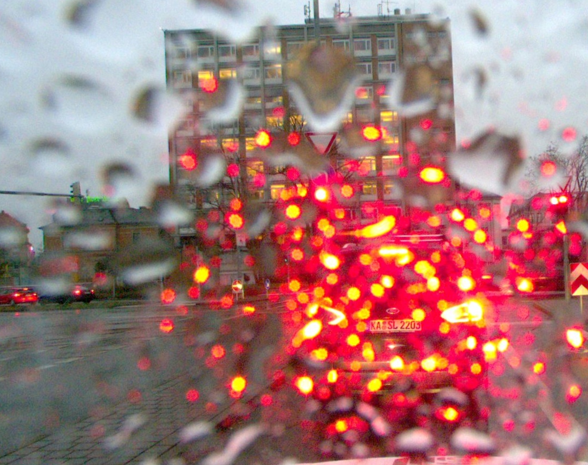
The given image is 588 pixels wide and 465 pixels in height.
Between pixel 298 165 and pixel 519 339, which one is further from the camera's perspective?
pixel 298 165

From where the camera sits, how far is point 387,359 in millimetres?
4621

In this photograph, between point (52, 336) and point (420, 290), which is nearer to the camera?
point (420, 290)

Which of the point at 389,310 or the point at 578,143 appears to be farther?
the point at 578,143

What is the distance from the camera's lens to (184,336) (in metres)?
30.1

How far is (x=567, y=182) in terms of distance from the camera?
1400cm

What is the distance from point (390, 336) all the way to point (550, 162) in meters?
8.82

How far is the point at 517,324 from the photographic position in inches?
457

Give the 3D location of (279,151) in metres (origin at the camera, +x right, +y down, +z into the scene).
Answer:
(-0.19, -1.90, 13.15)

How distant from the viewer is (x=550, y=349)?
11.2 metres

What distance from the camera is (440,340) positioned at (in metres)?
4.58

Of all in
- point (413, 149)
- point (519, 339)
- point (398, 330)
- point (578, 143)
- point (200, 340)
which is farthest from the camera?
point (200, 340)

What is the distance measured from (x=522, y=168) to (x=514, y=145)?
319 centimetres

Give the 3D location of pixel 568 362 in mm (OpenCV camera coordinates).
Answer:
(6341, 2977, 10922)

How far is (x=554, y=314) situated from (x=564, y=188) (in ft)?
15.1

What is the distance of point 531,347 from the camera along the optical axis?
11382mm

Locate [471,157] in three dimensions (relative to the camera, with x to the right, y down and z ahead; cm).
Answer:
(540, -226, 1523)

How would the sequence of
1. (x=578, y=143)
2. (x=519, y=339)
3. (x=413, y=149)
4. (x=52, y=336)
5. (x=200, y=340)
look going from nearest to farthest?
(x=519, y=339) < (x=413, y=149) < (x=578, y=143) < (x=200, y=340) < (x=52, y=336)

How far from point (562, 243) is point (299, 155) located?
6.65 metres

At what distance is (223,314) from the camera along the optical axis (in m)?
30.3

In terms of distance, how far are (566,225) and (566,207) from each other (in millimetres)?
414

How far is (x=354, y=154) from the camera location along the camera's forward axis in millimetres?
12990

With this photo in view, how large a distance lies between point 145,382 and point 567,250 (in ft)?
30.2
